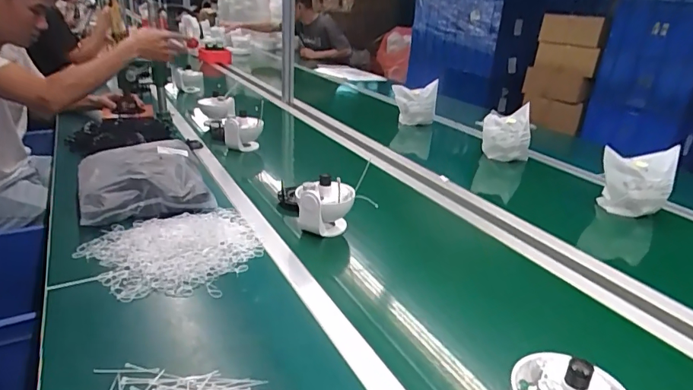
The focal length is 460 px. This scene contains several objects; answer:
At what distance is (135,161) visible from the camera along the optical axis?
97.8cm

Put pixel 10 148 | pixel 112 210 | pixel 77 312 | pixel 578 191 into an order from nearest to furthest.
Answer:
pixel 77 312 < pixel 112 210 < pixel 10 148 < pixel 578 191

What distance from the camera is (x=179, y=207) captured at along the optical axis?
0.93m

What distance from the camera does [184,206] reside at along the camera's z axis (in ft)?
3.07

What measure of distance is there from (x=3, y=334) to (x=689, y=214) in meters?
1.46

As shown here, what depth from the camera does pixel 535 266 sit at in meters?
0.86

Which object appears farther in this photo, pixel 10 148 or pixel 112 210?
pixel 10 148

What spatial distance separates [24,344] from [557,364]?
97.3 centimetres

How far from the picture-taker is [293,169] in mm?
1511

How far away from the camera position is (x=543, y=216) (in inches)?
58.20

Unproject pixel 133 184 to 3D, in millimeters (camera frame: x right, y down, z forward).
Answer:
(-426, -21, 909)

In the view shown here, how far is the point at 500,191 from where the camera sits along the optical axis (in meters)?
1.48

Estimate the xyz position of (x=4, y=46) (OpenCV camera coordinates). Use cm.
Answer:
(-90.3, -39.2, 120.1)

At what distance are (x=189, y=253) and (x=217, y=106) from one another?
0.93m

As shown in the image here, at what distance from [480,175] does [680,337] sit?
2.685 feet

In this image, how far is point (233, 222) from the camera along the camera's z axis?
3.024 feet

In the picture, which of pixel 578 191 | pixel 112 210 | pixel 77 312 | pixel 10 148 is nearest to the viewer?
pixel 77 312

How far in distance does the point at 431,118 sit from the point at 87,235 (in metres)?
1.32

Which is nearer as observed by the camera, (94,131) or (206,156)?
(94,131)

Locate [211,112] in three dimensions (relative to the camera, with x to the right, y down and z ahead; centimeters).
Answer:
(-47.8, -29.0, 160.9)

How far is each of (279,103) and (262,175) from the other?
85.4 centimetres

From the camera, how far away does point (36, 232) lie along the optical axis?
3.933 ft

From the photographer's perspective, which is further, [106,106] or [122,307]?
[106,106]
